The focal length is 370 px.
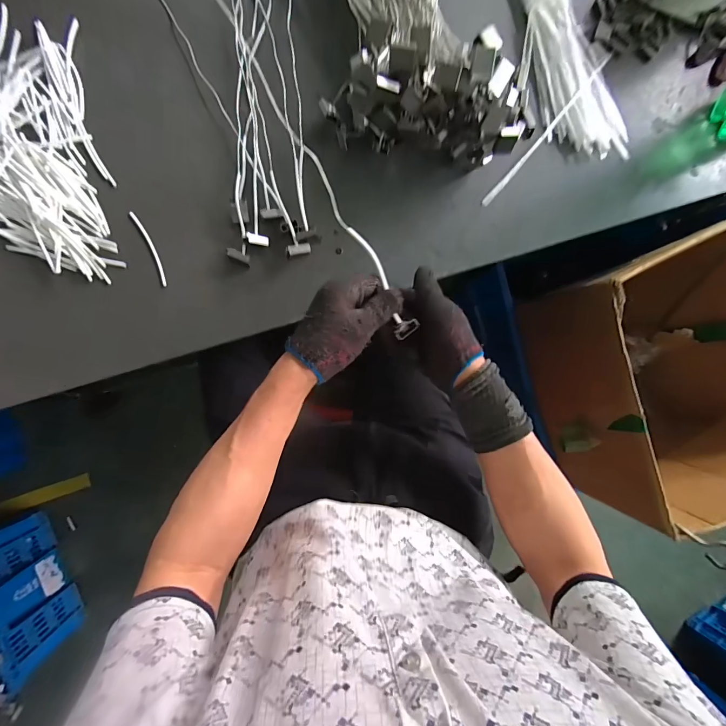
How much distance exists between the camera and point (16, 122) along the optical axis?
537 mm

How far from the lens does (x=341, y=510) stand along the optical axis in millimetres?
407

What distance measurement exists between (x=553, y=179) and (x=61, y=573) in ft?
5.91

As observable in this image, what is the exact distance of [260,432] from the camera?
37.0 cm

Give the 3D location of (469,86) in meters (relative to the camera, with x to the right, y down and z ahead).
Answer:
(0.134, -0.349, 0.468)

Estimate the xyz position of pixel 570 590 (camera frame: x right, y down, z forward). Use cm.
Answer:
(19.6, 21.6, 35.1)

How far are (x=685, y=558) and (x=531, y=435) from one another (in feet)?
4.70

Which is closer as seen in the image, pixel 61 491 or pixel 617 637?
pixel 617 637

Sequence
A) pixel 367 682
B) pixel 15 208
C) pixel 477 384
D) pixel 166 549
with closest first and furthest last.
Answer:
pixel 367 682 → pixel 166 549 → pixel 477 384 → pixel 15 208

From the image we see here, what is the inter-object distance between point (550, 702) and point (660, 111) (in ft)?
3.04

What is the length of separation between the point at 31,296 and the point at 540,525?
74.4 cm

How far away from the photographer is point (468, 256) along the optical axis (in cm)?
62.1

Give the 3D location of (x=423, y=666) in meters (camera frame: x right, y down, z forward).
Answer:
(0.037, 0.186, 0.227)

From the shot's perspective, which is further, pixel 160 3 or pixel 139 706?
pixel 160 3

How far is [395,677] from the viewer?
0.737ft

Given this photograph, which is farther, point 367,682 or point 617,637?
point 617,637

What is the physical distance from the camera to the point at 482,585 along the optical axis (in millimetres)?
353

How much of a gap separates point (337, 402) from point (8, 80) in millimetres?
694

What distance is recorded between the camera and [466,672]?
9.29 inches

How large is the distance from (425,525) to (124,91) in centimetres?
76.1

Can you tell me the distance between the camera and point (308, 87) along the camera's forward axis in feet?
1.92

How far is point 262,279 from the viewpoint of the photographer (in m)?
0.56

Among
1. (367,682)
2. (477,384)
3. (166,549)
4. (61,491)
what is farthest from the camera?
(61,491)
